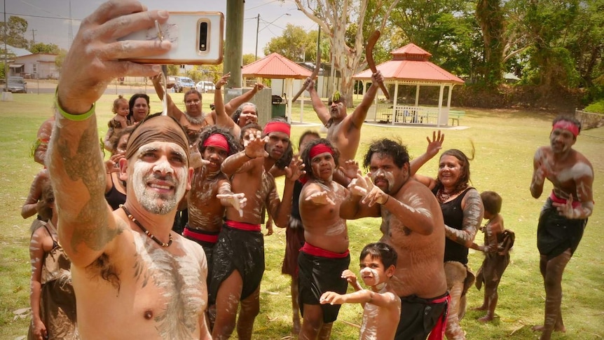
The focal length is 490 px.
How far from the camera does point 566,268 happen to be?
22.7 feet

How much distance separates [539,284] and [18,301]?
6.06 m

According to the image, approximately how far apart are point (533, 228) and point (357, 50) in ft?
79.1

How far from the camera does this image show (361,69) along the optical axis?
134 feet

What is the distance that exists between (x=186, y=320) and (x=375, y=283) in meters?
1.60

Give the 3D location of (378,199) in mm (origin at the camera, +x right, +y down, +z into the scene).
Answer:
(519, 199, 3338)

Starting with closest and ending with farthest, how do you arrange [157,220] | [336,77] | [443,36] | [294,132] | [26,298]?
[157,220] < [26,298] < [294,132] < [443,36] < [336,77]

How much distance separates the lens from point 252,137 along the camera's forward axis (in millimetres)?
3879

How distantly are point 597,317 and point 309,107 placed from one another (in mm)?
31469

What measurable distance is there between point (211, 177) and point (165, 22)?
117 inches

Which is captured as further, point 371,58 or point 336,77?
point 336,77

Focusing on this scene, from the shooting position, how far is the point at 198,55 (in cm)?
136

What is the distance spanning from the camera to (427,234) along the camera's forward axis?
353 centimetres

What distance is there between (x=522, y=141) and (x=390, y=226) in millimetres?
19371

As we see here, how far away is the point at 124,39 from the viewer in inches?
48.3

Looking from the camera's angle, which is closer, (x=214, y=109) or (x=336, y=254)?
(x=336, y=254)

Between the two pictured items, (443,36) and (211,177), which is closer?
(211,177)

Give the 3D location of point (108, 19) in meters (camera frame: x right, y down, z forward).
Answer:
(-0.48, -0.38, 1.24)

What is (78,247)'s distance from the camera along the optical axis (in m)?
1.53

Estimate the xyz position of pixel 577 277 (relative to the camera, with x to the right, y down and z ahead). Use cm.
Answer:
(367, 143, 657)

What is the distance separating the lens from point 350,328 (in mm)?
4961

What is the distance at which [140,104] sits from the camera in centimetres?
616

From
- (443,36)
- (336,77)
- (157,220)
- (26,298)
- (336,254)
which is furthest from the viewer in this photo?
(336,77)
